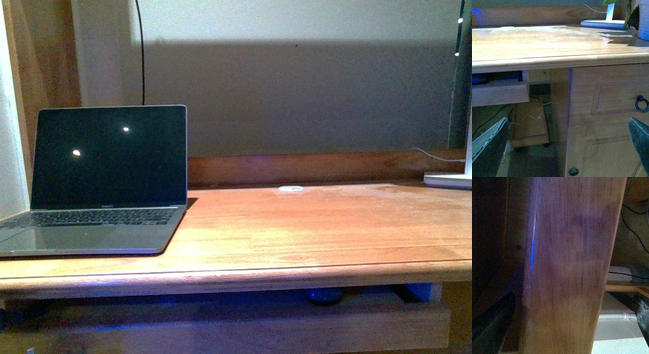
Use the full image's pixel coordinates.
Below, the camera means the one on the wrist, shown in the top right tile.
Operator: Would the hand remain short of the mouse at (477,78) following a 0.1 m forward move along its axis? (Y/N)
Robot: Y
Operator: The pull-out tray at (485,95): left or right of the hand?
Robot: left
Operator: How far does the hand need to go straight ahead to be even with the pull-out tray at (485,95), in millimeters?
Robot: 203
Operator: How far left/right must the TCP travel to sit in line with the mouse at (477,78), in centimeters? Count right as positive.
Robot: -18.2
